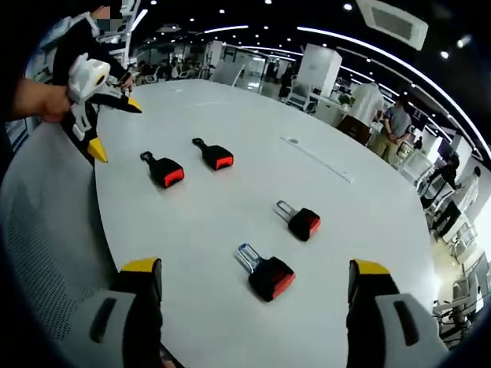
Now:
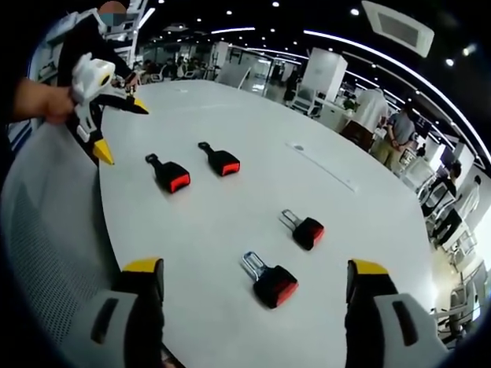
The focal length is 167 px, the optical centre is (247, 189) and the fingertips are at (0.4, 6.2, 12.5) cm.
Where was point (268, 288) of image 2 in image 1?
[264, 280]
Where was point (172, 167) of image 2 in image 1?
[166, 162]
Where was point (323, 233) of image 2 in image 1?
[319, 223]
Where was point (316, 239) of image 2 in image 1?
[312, 229]
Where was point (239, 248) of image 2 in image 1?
[234, 241]
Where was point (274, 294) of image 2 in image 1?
[270, 286]
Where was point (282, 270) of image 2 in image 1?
[278, 262]
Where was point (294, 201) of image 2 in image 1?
[289, 192]
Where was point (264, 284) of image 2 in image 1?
[260, 276]
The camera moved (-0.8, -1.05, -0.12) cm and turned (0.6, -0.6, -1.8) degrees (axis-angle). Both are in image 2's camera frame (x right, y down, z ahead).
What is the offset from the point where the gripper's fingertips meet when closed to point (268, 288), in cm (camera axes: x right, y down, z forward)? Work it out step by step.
In image 1: (264, 280)
Lens distortion: too large to triangulate
Depth ≈ 18.6 cm
Right of the camera ≈ 2.7 cm
Down from the camera ≈ 12.8 cm
Offset = (right, down, depth) - fingertips = (2.7, 12.8, 18.6) - (0.4, 6.2, 12.5) = (2.3, 6.6, 6.1) cm
Would closing now pinch that exact spot? no
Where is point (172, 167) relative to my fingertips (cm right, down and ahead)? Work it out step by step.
In image 1: (166, 162)
Lens distortion: small
With the camera's turn undone = (166, 162) rotated by (-0.6, 0.6, 1.8) degrees = (169, 161)
Shift in y = 161 - 167 = -6 px, too small to triangulate
Depth ≈ 30.8 cm
Right of the camera ≈ -14.9 cm
Down from the camera ≈ -4.4 cm
Offset = (right, down, depth) - fingertips = (-14.9, -4.4, 30.8) - (0.4, 6.2, 12.5) = (-15.3, -10.6, 18.3) cm
Would closing now pinch that exact spot? no
